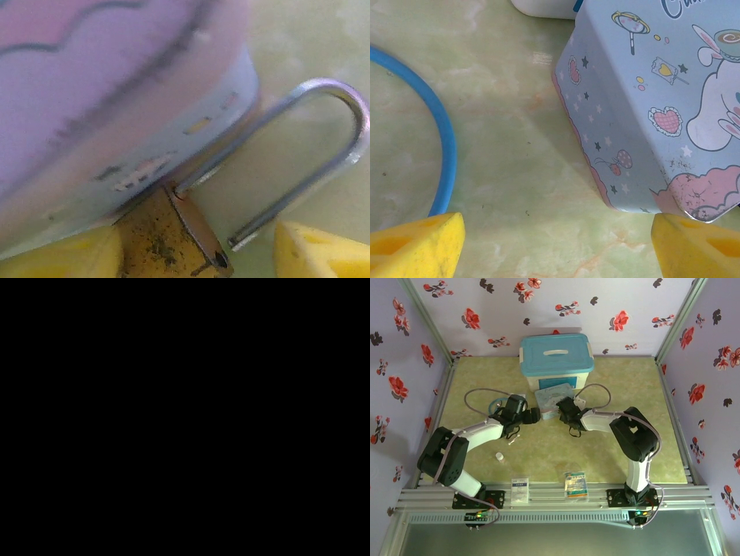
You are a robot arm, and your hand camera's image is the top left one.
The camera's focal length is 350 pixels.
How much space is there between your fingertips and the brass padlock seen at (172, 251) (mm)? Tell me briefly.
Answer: Measured from the fingertips, the brass padlock seen at (172, 251) is 8 mm away.
